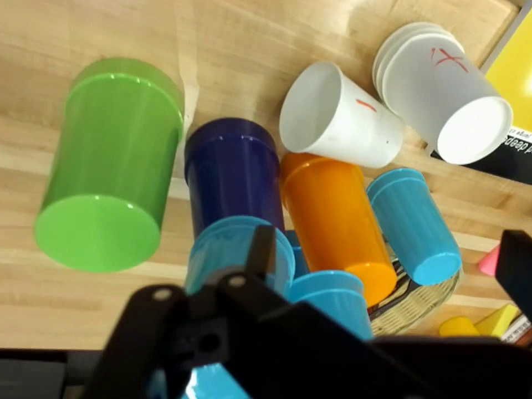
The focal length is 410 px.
The white cup at (338, 125) narrower than 6 inches?
Yes.
Which vertical direction in the frame gets the white cup at (338, 125) over to the blue cup at (414, 229)?
down
